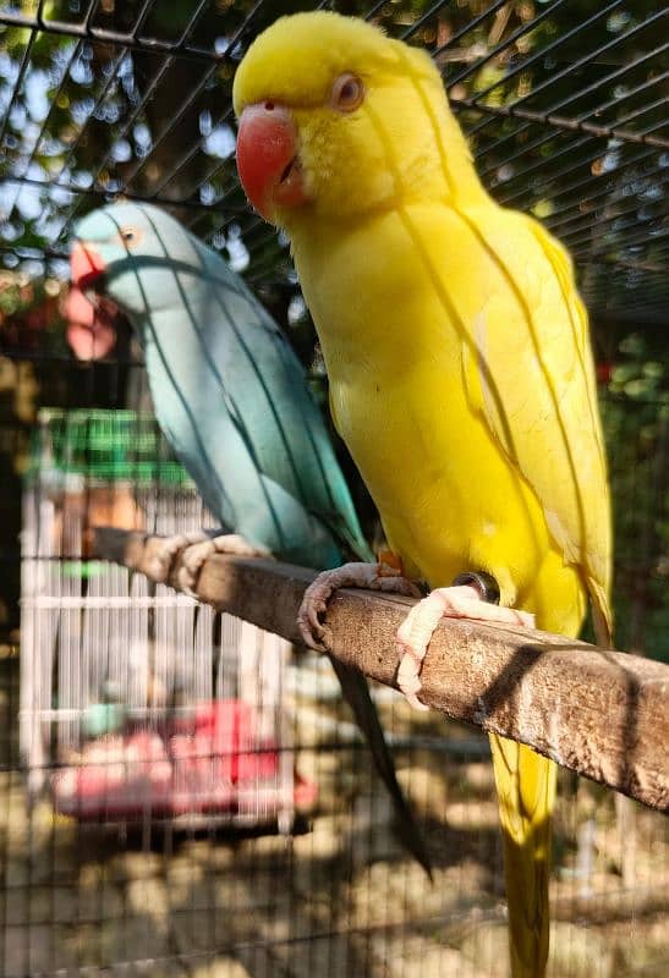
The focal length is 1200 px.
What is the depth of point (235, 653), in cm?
73.3
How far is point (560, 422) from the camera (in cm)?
36.3
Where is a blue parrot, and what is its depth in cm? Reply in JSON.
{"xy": [232, 412], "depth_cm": 53.5}
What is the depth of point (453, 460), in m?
0.36
